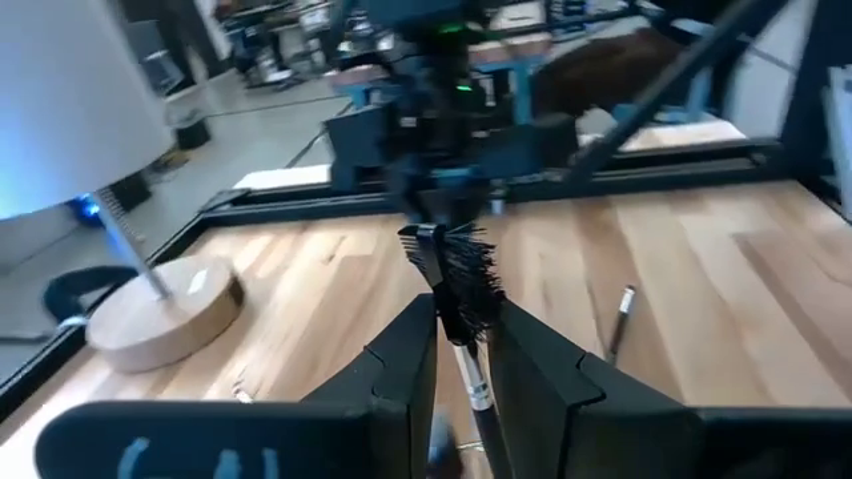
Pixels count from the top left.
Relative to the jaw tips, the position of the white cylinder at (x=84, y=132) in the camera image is higher.
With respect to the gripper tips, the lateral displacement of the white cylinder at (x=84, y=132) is 25 cm left.
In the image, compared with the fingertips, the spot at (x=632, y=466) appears lower.
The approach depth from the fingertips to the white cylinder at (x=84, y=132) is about 21 cm.
